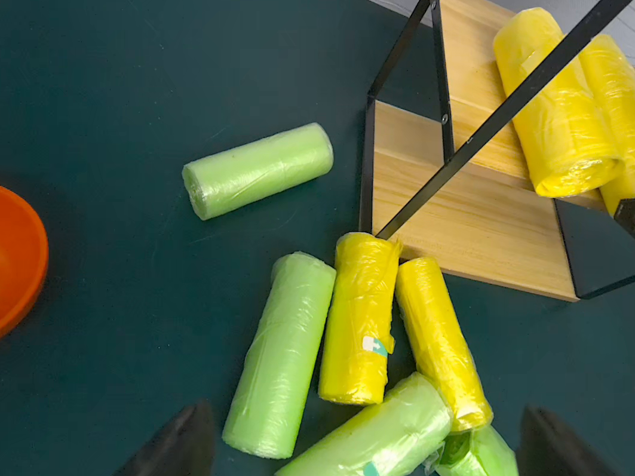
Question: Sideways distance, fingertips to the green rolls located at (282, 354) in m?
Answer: Looks like 0.065 meters left.

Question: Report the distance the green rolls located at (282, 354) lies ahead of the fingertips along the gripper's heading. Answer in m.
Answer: 0.161 meters.

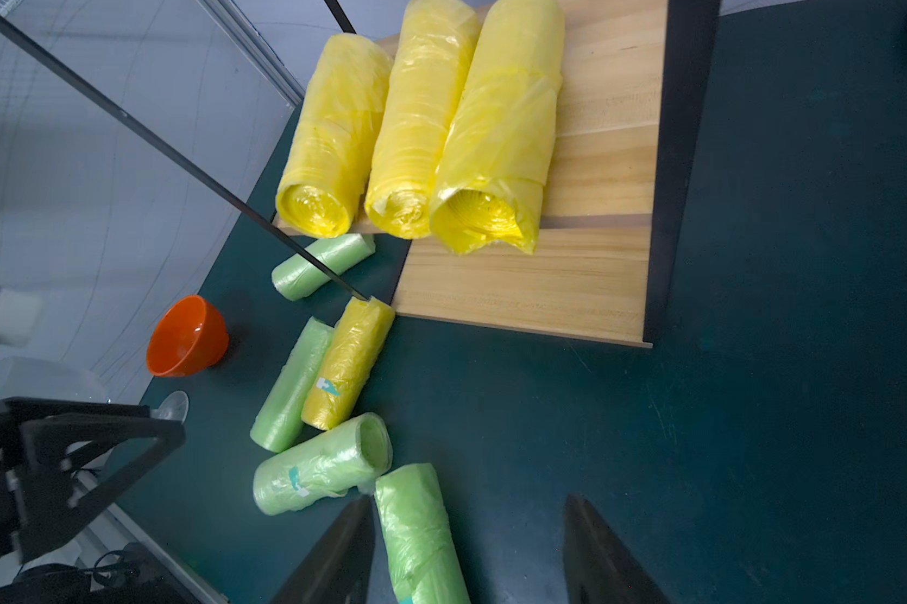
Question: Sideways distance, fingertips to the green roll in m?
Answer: Looks like 0.034 meters left.

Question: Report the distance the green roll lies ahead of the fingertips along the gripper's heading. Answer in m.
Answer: 0.113 meters.

